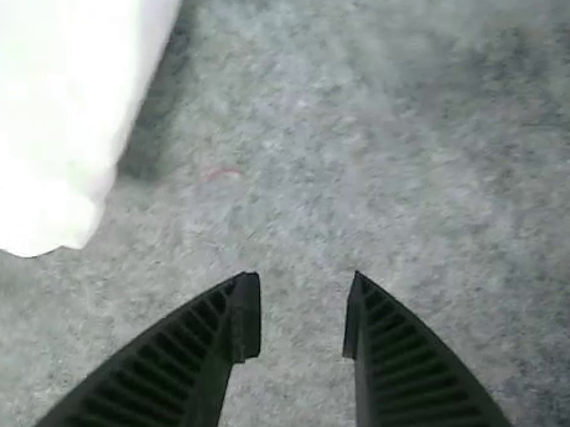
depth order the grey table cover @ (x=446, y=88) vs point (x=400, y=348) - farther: grey table cover @ (x=446, y=88)
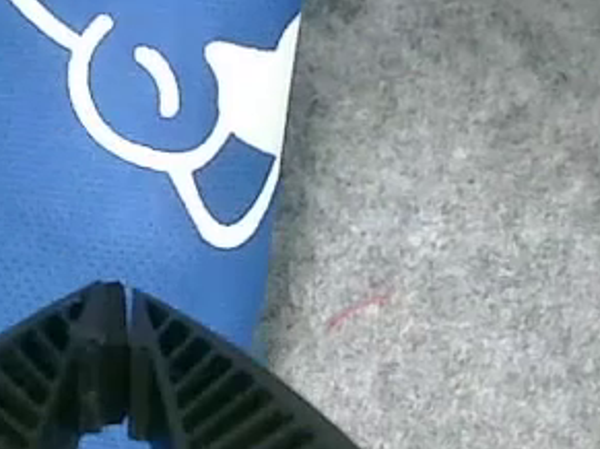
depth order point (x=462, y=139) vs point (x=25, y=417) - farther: point (x=462, y=139)
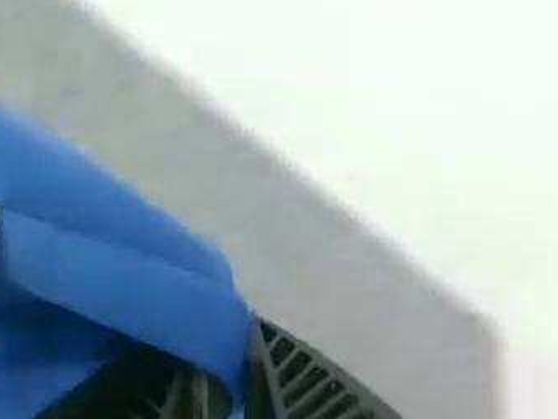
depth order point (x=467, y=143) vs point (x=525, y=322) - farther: point (x=525, y=322)
